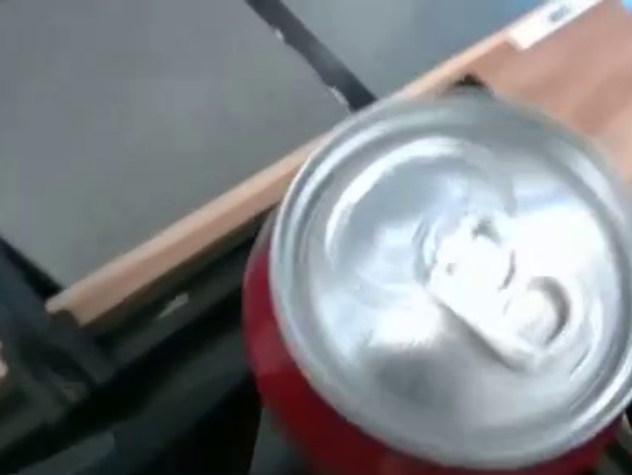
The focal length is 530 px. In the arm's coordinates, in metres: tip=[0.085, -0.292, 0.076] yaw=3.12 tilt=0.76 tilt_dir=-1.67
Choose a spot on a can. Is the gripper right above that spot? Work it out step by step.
Can: pixel (457, 278)
Going straight down, the gripper lands at: (443, 388)
Offset right in the picture: about -0.005 m, after correcting for the viewing angle (in raw pixels, the point is right of the landing spot)
Offset up in the picture: about 0.004 m
Picture right, in the arm's axes = (cos(yaw), sin(yaw)) = (cos(3.12), sin(3.12)) = (-1.000, 0.022)
Picture up, in the arm's axes = (-sin(yaw), cos(yaw)) = (-0.022, -1.000)
Move = offset right * picture right + offset up * picture up = -0.005 * (-1.000, 0.022) + 0.004 * (-0.022, -1.000) = (0.005, -0.004) m
Goal = tip + move = (0.085, -0.292) + (0.005, -0.004) = (0.090, -0.296) m
Length of the move = sqrt(0.005^2 + (-0.004)^2) = 0.006 m
Lined up (within 0.02 m)? 0.006 < 0.02, so yes
